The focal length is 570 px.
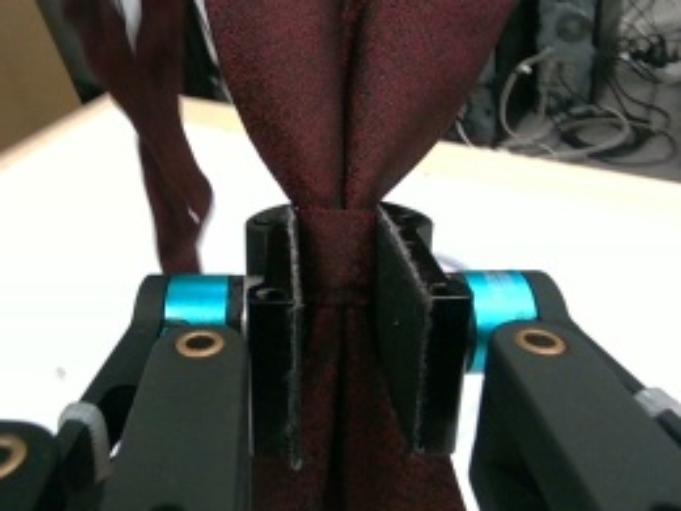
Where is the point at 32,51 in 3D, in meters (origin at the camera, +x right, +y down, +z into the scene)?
(-1.025, -0.682, 1.763)

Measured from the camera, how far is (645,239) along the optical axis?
12.54 inches

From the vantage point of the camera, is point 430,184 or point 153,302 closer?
point 153,302

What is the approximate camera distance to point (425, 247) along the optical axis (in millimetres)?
92

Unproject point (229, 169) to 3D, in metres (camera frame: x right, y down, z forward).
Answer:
(-0.091, -0.071, 0.456)

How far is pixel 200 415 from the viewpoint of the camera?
5.6cm

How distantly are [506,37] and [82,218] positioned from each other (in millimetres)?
1470

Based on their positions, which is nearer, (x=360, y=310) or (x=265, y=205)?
(x=360, y=310)

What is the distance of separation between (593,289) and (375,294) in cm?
22.6

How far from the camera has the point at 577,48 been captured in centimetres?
165.1

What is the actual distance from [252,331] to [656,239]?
11.70 inches

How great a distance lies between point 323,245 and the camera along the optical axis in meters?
0.106

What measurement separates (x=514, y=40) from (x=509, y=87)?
0.433ft

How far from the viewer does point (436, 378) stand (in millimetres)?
81

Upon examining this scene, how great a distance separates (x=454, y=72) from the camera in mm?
105

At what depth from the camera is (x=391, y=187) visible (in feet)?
0.374

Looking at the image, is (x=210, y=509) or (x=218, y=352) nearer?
(x=210, y=509)
